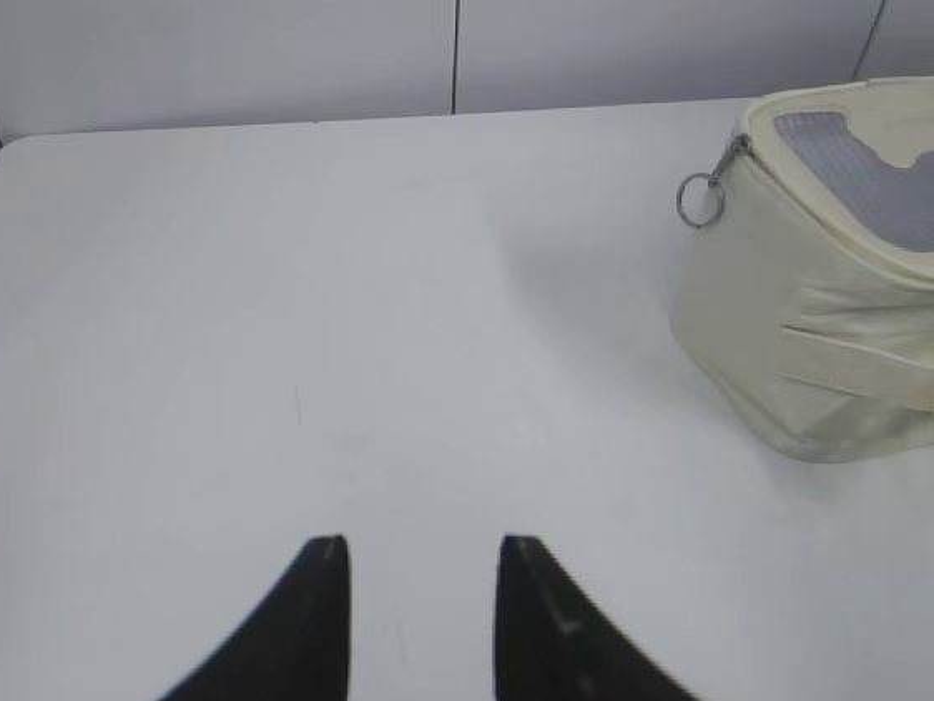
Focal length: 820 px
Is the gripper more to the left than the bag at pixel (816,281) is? Yes.
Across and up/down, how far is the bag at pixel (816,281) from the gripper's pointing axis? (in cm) Right by 19.0 cm and down by 2.6 cm.
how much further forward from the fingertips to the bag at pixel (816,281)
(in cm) Around 27.5 cm.
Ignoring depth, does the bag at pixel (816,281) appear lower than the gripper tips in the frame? No.
